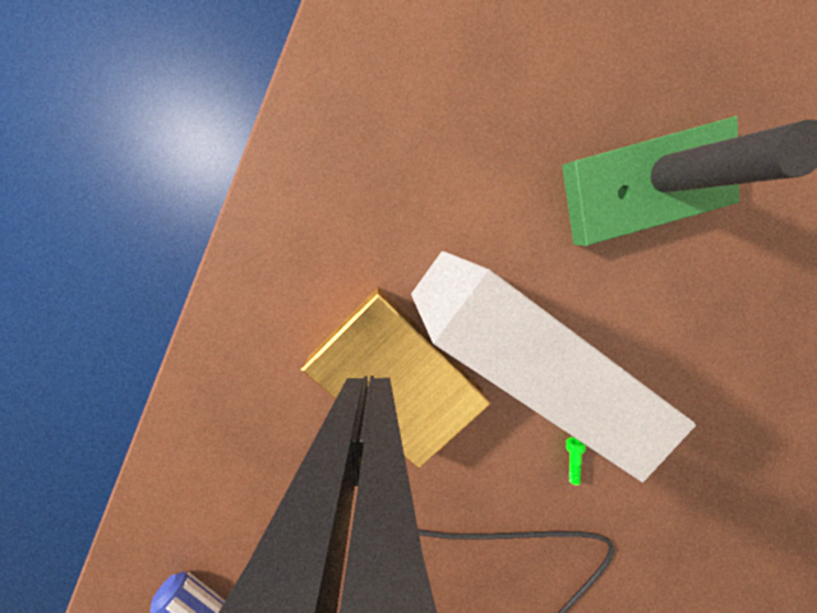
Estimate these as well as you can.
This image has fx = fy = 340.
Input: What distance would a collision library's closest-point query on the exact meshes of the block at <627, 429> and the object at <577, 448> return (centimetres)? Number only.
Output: 4
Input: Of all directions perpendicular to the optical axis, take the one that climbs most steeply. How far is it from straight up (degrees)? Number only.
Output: 76
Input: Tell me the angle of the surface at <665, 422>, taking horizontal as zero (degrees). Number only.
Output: 0
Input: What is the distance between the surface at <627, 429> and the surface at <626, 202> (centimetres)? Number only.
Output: 10
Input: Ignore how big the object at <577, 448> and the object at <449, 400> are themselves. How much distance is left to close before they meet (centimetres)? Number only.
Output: 6
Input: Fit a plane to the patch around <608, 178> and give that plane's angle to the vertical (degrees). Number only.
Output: 90
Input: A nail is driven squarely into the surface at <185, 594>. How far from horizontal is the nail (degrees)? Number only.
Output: 23
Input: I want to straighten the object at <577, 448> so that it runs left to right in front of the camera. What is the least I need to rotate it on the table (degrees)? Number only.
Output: 84
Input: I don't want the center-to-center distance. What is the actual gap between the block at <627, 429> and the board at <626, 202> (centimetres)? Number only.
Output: 4
